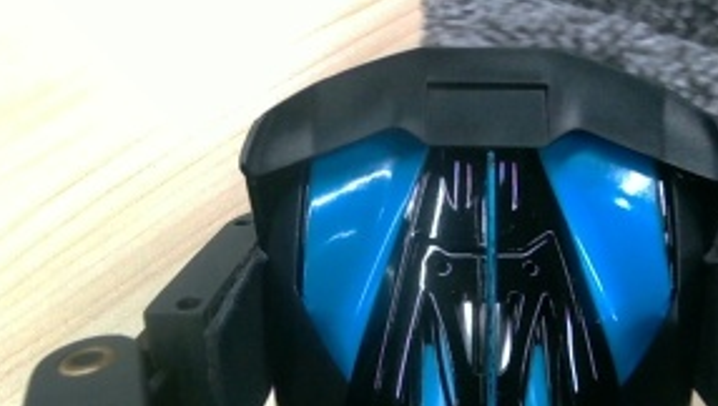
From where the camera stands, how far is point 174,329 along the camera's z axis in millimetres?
67

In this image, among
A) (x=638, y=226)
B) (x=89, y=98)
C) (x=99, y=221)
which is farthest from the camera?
(x=89, y=98)

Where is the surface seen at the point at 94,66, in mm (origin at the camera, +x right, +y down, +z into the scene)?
(-102, -53, 224)

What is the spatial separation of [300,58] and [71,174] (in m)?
0.092

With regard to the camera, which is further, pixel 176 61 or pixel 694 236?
pixel 176 61

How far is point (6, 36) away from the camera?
0.768ft

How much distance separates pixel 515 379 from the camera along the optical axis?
2.79 inches

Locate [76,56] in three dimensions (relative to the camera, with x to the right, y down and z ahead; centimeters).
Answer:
(-11.0, -5.8, 22.8)

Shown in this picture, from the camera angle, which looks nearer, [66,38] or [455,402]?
[455,402]

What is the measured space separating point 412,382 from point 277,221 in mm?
29

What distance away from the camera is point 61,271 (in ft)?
0.596

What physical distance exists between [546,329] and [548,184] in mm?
20

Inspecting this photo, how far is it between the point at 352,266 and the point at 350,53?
16.4 centimetres

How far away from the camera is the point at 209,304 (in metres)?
0.068

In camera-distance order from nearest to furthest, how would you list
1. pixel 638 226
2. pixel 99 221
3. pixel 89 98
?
pixel 638 226 < pixel 99 221 < pixel 89 98

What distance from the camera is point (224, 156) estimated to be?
20.0 cm

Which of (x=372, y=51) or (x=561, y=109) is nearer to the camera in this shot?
(x=561, y=109)

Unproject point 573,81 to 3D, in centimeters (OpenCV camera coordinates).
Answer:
(2.9, -1.6, 7.1)

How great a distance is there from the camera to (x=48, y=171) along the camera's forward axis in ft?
0.659

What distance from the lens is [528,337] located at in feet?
0.233

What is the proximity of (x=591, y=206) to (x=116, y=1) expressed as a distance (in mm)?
234

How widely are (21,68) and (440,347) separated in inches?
8.64

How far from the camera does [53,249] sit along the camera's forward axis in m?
0.186
